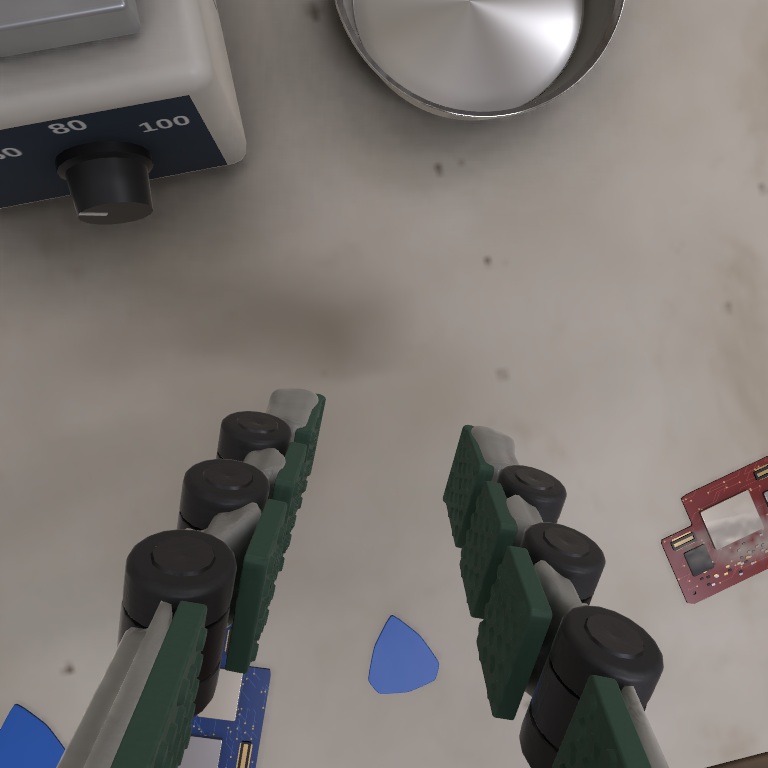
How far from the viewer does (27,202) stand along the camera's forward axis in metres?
0.220

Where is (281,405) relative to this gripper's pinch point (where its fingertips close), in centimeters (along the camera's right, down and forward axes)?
(-2.4, -1.8, 0.1)

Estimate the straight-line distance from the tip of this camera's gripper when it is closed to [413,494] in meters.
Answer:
0.095

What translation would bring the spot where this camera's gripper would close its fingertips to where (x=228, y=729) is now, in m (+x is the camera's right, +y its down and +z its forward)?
(-0.058, 0.105, 0.088)

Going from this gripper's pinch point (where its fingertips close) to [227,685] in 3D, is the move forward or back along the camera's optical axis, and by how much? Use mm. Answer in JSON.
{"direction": "forward", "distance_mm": 87}

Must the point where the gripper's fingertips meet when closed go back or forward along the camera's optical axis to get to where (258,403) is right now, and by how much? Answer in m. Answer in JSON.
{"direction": "forward", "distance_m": 0.088}

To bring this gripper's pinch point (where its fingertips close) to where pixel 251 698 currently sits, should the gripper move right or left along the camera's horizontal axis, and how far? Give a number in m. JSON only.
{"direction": "left", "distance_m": 0.050}

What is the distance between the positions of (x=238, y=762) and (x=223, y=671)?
3.5 cm

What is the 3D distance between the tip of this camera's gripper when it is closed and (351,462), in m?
0.092

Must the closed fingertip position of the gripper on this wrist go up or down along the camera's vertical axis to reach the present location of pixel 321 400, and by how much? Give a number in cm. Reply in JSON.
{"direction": "up", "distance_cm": 1.9}

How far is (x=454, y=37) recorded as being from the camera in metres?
0.231

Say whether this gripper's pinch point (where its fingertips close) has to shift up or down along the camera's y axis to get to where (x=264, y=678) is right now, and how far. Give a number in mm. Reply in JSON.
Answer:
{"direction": "down", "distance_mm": 86}

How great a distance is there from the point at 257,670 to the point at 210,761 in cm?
3.7

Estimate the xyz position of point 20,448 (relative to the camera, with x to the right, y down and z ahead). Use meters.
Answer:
(-0.132, 0.023, 0.231)

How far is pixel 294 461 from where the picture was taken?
0.409ft

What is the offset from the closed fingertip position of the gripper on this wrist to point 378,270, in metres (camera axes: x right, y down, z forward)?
(-0.002, -0.065, 0.090)

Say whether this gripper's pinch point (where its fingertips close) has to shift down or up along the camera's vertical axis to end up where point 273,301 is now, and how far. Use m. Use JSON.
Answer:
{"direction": "up", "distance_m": 0.054}

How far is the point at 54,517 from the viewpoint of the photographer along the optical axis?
0.232 m

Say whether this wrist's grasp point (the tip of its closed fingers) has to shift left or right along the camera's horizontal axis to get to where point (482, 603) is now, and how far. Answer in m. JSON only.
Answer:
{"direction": "right", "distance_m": 0.019}

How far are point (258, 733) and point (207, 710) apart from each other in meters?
0.021
